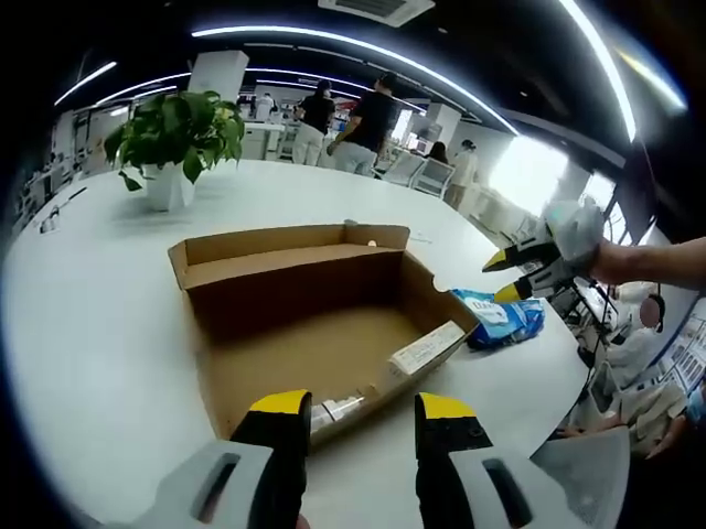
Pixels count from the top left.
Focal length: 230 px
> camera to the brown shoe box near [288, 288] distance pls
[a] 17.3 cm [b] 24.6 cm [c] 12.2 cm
b
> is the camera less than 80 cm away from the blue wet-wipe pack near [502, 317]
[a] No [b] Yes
b
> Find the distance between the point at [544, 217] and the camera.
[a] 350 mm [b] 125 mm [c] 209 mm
c
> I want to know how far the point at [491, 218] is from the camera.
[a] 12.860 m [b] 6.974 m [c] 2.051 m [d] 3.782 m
d
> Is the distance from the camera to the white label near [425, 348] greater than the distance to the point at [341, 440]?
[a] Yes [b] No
a
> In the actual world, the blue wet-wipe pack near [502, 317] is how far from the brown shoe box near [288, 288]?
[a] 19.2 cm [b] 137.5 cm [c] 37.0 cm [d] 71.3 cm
c
